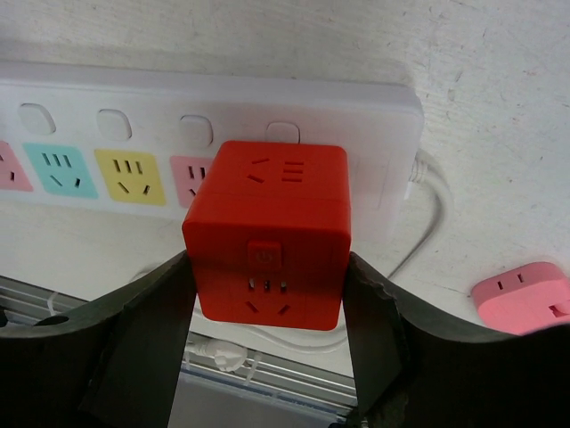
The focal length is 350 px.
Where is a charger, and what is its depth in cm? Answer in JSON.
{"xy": [265, 226], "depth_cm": 11.7}
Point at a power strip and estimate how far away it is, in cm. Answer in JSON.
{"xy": [126, 142], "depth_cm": 17.2}
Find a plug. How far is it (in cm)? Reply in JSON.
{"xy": [525, 299], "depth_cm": 22.3}
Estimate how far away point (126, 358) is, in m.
0.081
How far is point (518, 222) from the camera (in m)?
0.205
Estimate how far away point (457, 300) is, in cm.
25.6
